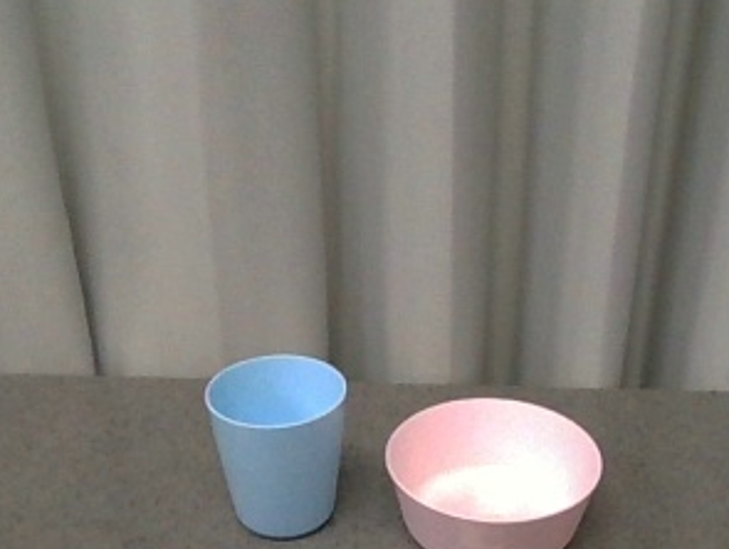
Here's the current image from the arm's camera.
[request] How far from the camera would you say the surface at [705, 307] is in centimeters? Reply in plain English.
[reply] The surface at [705, 307] appears at a camera distance of 68.8cm.
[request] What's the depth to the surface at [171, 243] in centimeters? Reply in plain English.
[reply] The surface at [171, 243] sits 68.2cm from the camera.
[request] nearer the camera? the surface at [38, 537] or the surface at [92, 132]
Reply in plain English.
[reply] Comparing the surface at [38, 537] and the surface at [92, 132], the smaller distance from the camera belongs to the surface at [38, 537].
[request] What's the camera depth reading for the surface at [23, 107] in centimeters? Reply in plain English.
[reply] From the viewpoint of this photo, the surface at [23, 107] is 65.0cm away.
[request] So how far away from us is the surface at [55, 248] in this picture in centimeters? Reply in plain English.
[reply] The camera is separated from the surface at [55, 248] by 69.3cm.
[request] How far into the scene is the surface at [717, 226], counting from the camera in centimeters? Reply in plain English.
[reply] From where the picture was taken, the surface at [717, 226] is about 66.8cm away.
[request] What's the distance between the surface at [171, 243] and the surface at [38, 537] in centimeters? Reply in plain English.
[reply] The distance from the surface at [171, 243] to the surface at [38, 537] is 22.2cm.
